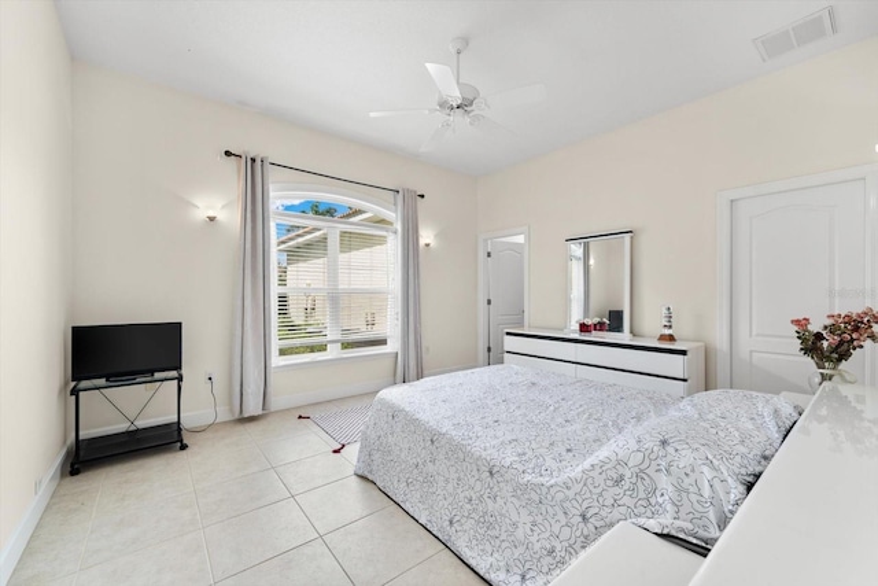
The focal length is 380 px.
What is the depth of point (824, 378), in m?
1.919
